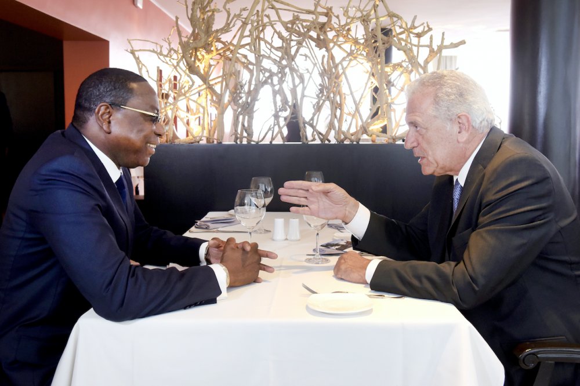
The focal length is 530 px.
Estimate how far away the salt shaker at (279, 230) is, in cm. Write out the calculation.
Opposite edges: (279, 218), (278, 241)
Physical span ~ 9.7 cm
Apparent span = sqrt((279 - 278)**2 + (241 - 218)**2) = 23 px
Distance = focal length * physical span / apparent span = 530 * 9.7 / 23 = 223.5 cm
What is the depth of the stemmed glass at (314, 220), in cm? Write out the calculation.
Opposite edges: (314, 170), (317, 264)
Physical span ~ 32.7 cm
Apparent span = sqrt((317 - 314)**2 + (264 - 170)**2) = 94 px
Distance = focal length * physical span / apparent span = 530 * 32.7 / 94 = 184.4 cm
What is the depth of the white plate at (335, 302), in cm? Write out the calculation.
Opposite edges: (306, 304), (373, 304)
Physical span ~ 16.8 cm
Apparent span = 373 - 306 = 67 px
Distance = focal length * physical span / apparent span = 530 * 16.8 / 67 = 132.9 cm
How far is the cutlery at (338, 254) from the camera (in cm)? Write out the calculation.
Opposite edges: (305, 254), (374, 255)
Physical span ~ 25.2 cm
Apparent span = sqrt((374 - 305)**2 + (255 - 254)**2) = 69 px
Distance = focal length * physical span / apparent span = 530 * 25.2 / 69 = 193.6 cm
